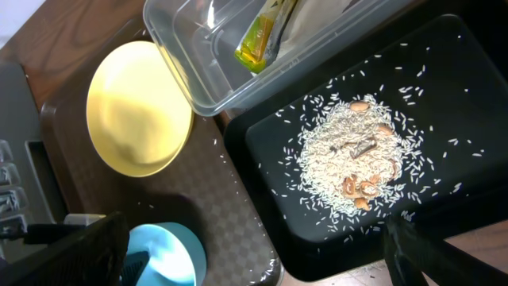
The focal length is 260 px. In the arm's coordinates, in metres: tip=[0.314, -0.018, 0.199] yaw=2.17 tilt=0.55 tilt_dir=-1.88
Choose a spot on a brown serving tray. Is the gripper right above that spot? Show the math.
Brown serving tray: pixel (193, 195)
Going straight down, the gripper lands at: (317, 173)
Error right in the picture ≈ -0.162 m
Error up in the picture ≈ -0.038 m
Picture right, in the arm's axes = (cos(yaw), sin(yaw)) = (cos(2.17), sin(2.17)) = (-0.564, 0.826)
Picture up, in the arm's axes = (-sin(yaw), cos(yaw)) = (-0.826, -0.564)
Move = error right * picture right + error up * picture up = -0.162 * (-0.564, 0.826) + (-0.038) * (-0.826, -0.564) = (0.123, -0.112) m
Target = tip + move = (0.314, -0.018) + (0.123, -0.112) = (0.437, -0.130) m
Distance to move = sqrt(0.123^2 + (-0.112)^2) = 0.166 m
Lined up (within 0.02 m)? 0.166 >= 0.02, so no
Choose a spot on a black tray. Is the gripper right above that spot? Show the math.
Black tray: pixel (470, 117)
Going straight down, the gripper lands at: (317, 173)
Error right in the picture ≈ 0.138 m
Error up in the picture ≈ 0.058 m
Picture right, in the arm's axes = (cos(yaw), sin(yaw)) = (cos(2.17), sin(2.17)) = (-0.564, 0.826)
Picture up, in the arm's axes = (-sin(yaw), cos(yaw)) = (-0.826, -0.564)
Move = error right * picture right + error up * picture up = 0.138 * (-0.564, 0.826) + 0.058 * (-0.826, -0.564) = (-0.126, 0.081) m
Target = tip + move = (0.314, -0.018) + (-0.126, 0.081) = (0.188, 0.063) m
Distance to move = sqrt((-0.126)^2 + 0.081^2) = 0.150 m
Lined up (within 0.02 m)? 0.150 >= 0.02, so no
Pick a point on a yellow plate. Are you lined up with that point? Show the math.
Yellow plate: pixel (140, 114)
Going straight down, the gripper lands at: (317, 173)
Error right in the picture ≈ -0.250 m
Error up in the picture ≈ 0.072 m
Picture right, in the arm's axes = (cos(yaw), sin(yaw)) = (cos(2.17), sin(2.17)) = (-0.564, 0.826)
Picture up, in the arm's axes = (-sin(yaw), cos(yaw)) = (-0.826, -0.564)
Move = error right * picture right + error up * picture up = -0.250 * (-0.564, 0.826) + 0.072 * (-0.826, -0.564) = (0.082, -0.247) m
Target = tip + move = (0.314, -0.018) + (0.082, -0.247) = (0.396, -0.265) m
Distance to move = sqrt(0.082^2 + (-0.247)^2) = 0.260 m
Lined up (within 0.02 m)? 0.260 >= 0.02, so no
